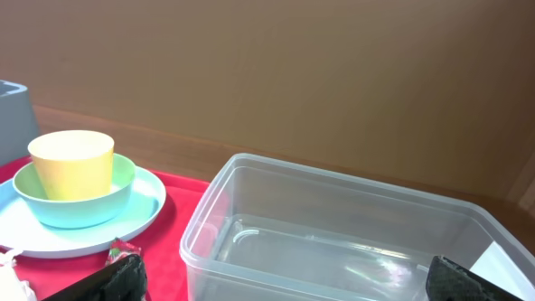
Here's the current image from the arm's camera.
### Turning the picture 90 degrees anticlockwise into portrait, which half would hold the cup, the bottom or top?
bottom

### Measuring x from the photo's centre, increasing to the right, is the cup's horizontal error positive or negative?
negative

